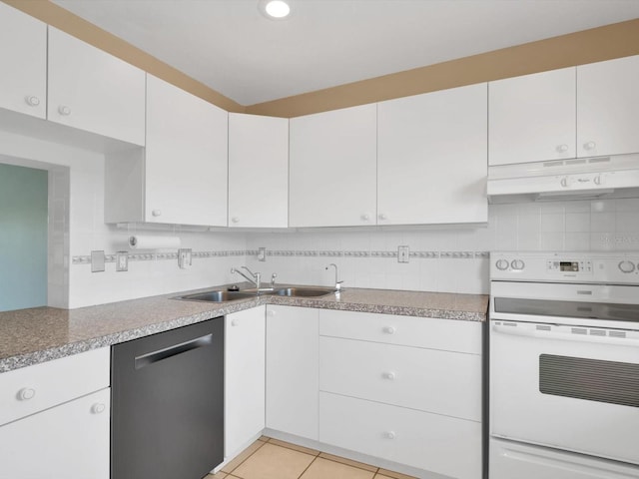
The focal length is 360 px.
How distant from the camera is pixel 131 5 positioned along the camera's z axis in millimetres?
1727

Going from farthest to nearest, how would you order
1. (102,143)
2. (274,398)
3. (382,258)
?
(382,258) > (274,398) > (102,143)

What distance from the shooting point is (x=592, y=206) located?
1.98 m

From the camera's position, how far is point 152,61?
221cm

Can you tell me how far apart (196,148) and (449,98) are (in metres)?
1.48

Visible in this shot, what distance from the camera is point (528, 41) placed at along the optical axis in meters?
2.07

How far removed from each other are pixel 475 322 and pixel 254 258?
1.84 m

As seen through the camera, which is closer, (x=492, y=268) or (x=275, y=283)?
(x=492, y=268)

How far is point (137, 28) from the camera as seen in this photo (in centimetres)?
191

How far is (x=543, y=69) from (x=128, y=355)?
2584 millimetres

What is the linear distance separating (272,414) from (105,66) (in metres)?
2.00

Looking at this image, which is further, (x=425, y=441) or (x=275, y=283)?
(x=275, y=283)

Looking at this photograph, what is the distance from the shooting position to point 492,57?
2186mm

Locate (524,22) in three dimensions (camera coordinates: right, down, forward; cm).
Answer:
(108, -115, 188)

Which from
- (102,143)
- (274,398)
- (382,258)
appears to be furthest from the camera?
(382,258)

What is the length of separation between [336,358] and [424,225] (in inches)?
36.3

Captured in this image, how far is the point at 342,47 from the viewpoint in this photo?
2.11m

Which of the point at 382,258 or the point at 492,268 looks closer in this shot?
the point at 492,268

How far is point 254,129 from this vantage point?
2.38m

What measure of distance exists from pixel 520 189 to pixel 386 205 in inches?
27.8

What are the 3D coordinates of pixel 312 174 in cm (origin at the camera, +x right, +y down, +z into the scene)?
(-5, -43, 237)

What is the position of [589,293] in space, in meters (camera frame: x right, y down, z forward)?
(1.43, 0.29, 1.88)

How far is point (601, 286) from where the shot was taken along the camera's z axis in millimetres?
1864
